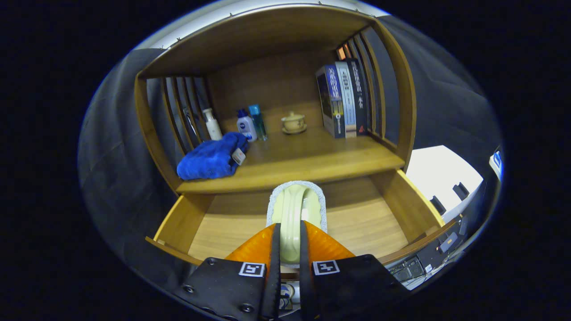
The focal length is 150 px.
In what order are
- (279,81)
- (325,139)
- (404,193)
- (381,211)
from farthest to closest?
(279,81) > (325,139) > (381,211) > (404,193)

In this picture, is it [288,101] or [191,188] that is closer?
[191,188]

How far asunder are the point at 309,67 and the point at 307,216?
55.8 centimetres

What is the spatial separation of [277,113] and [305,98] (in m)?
0.129

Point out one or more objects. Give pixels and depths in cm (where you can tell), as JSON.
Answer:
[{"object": "pale green brush", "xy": [293, 210], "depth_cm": 14.4}, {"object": "white bottle", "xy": [213, 125], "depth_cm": 46.4}, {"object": "open drawer", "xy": [223, 223], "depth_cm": 32.9}, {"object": "saucer", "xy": [294, 132], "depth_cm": 49.3}, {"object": "clear blue bottle", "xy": [258, 121]}, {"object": "blue towel", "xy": [212, 158], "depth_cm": 30.1}]

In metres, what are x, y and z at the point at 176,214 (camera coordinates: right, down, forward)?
(-0.273, 0.134, 0.259)

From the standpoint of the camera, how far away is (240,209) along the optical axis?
0.367m

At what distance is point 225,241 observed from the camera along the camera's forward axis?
10.93 inches

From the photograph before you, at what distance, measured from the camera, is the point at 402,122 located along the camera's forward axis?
202mm

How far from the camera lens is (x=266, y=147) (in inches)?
17.18

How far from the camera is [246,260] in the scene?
0.235 ft

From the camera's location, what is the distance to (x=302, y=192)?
0.534 feet

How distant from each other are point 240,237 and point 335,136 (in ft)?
1.296

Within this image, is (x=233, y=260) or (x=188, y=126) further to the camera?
(x=188, y=126)

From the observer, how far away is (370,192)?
0.332 m

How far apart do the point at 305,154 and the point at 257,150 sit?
161mm

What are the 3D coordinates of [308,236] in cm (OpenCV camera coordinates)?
(1.7, 6.7, 10.8)

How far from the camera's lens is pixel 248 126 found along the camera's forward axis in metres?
0.483
